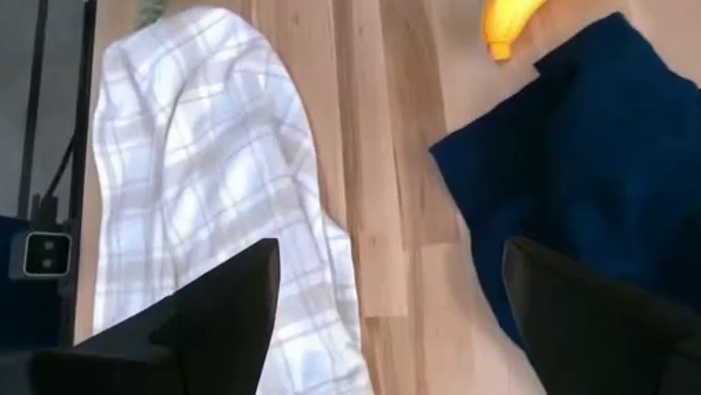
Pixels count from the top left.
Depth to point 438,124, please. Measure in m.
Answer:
0.340
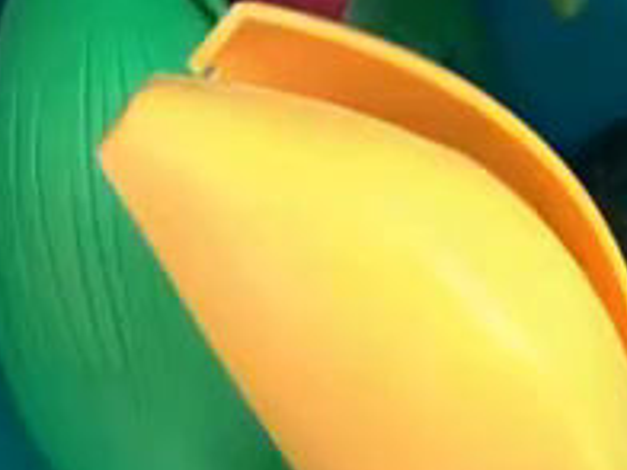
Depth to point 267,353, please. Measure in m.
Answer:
0.076
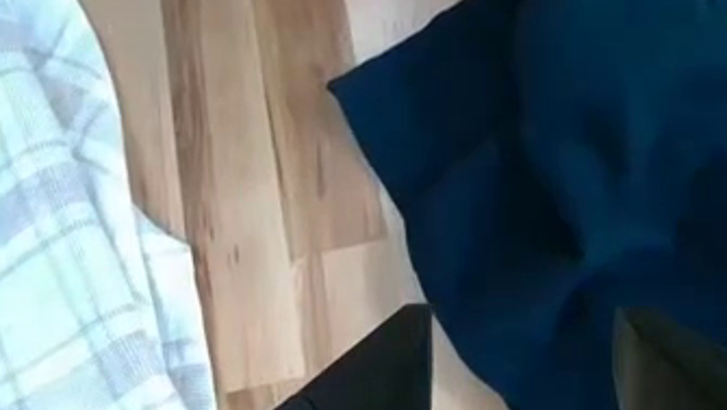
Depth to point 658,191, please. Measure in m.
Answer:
0.265
